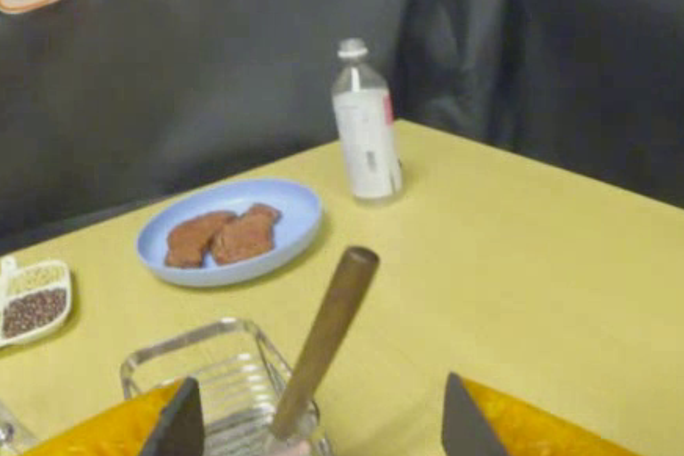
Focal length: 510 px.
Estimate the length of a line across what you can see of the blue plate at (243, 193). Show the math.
Physical size: about 20.8 cm
Opposite edges: (140, 256), (322, 210)
Apparent size = sqrt((322 - 140)^2 + (256 - 210)^2) = 188 px
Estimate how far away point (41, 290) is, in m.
0.469
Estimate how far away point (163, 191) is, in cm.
83.4
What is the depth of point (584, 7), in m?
0.900
